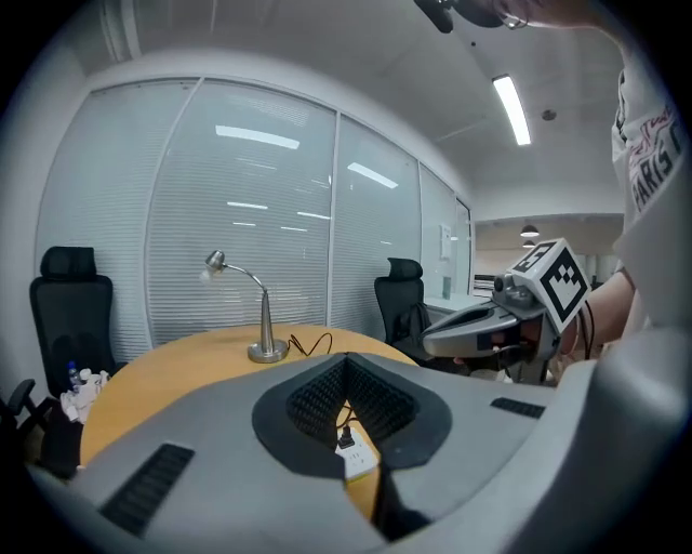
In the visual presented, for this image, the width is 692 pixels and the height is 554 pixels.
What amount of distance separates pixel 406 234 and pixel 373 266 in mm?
545

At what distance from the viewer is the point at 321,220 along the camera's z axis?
1048 mm

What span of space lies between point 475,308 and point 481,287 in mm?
3986

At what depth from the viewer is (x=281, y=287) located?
0.935 metres

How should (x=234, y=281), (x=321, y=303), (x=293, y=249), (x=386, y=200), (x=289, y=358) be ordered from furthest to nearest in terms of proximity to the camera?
(x=386, y=200) → (x=321, y=303) → (x=293, y=249) → (x=234, y=281) → (x=289, y=358)

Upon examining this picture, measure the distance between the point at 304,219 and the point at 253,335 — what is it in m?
0.730

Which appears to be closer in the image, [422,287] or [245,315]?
[245,315]

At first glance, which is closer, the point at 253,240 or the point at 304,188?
the point at 253,240

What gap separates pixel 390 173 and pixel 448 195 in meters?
1.405

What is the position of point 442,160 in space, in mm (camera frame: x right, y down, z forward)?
(1583, -1842, 2100)

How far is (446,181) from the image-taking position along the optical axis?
204.0cm

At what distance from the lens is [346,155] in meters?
1.114

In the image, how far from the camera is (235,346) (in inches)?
22.28

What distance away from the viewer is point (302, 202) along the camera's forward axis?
96.8 cm

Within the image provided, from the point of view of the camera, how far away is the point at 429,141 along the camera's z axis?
74.08 inches

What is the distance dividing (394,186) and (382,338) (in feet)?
4.745

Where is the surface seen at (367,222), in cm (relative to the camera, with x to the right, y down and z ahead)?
(17.3, -41.1, 125.7)

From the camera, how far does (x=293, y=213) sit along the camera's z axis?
94.4 centimetres

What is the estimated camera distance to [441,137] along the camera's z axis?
6.217 feet

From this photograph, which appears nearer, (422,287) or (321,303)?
(321,303)

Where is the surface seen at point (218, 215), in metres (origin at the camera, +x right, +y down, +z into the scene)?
(-0.677, -0.311, 0.718)

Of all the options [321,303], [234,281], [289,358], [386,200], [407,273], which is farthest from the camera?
[386,200]

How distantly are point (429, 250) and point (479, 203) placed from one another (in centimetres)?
254.9
